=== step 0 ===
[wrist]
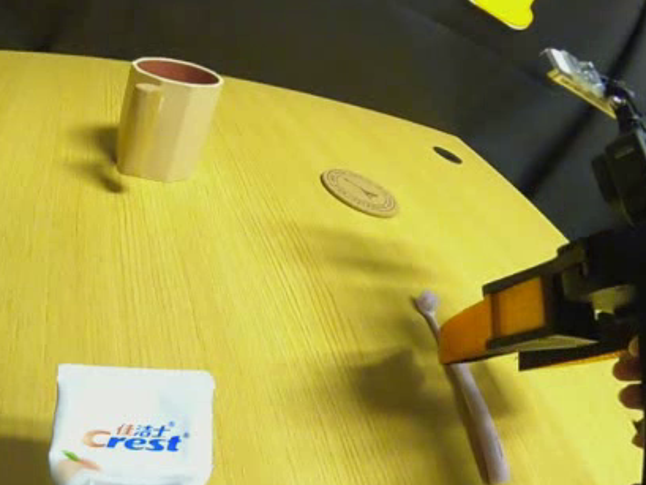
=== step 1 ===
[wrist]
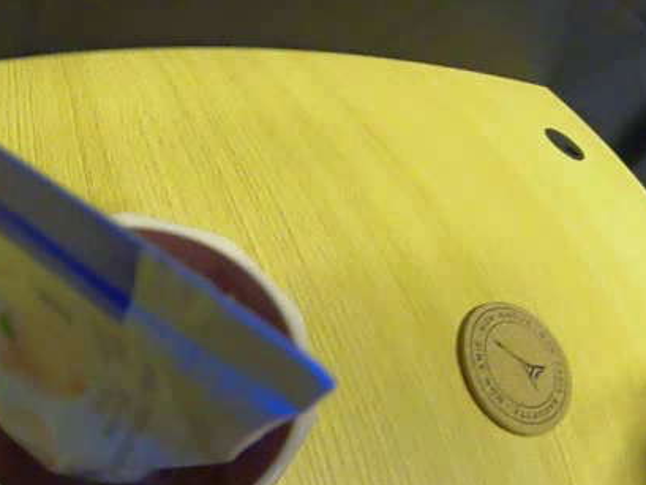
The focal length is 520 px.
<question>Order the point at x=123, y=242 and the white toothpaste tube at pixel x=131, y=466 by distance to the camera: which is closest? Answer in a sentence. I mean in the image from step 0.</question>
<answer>Between the point at x=123, y=242 and the white toothpaste tube at pixel x=131, y=466, the one that comes first in depth is the white toothpaste tube at pixel x=131, y=466.</answer>
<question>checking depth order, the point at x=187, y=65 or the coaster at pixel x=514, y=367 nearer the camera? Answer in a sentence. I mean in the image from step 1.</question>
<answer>Between the point at x=187, y=65 and the coaster at pixel x=514, y=367, the lens is nearest to the coaster at pixel x=514, y=367.</answer>
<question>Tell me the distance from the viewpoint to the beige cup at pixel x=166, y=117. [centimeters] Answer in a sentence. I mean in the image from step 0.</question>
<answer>The distance from the camera to the beige cup at pixel x=166, y=117 is 38.1 centimeters.</answer>
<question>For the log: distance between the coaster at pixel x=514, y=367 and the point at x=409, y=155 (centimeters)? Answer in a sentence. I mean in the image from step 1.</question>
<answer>A string stretched from the coaster at pixel x=514, y=367 to the point at x=409, y=155 would measure 18.4 centimeters.</answer>
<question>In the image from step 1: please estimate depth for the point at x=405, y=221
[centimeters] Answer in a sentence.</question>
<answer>The point at x=405, y=221 appears at a camera distance of 32.5 centimeters.</answer>
